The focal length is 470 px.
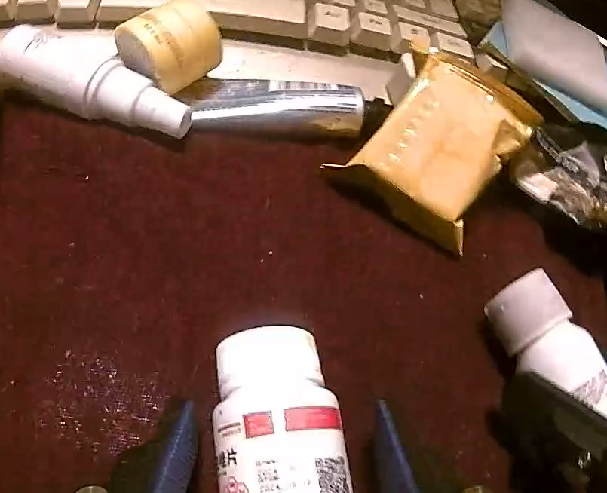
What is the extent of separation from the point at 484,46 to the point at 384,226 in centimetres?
15.0

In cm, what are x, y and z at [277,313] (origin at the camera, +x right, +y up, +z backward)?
(-0.9, -2.2, -15.4)

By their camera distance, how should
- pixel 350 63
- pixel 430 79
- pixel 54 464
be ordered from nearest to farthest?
pixel 54 464 → pixel 430 79 → pixel 350 63

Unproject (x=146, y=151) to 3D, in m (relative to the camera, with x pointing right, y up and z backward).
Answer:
(-0.063, 0.040, -0.178)

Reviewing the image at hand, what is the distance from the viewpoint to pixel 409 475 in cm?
8.6

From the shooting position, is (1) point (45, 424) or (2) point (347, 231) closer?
(1) point (45, 424)

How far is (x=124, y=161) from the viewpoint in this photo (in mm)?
173

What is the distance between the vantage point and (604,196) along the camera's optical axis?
0.192 m

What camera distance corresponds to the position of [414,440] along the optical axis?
0.099 meters

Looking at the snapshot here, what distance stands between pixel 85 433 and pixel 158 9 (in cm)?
16.4

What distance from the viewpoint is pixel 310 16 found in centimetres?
22.3

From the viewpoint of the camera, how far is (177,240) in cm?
16.0

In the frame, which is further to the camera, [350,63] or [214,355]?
[350,63]

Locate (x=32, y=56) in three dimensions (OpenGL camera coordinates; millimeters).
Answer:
(-113, 85, -162)

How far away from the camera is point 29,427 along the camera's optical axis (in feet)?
0.367

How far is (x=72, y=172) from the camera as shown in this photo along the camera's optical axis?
0.164m

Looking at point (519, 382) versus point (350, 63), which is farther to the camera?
point (350, 63)

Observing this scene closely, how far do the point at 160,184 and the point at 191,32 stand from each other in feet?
0.213

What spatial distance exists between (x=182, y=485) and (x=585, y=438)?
0.374ft

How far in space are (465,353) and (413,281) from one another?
0.113 ft

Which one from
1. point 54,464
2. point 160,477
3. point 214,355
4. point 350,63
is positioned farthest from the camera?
point 350,63

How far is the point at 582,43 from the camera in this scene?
0.250 metres

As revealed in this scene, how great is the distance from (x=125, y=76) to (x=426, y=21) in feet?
0.568
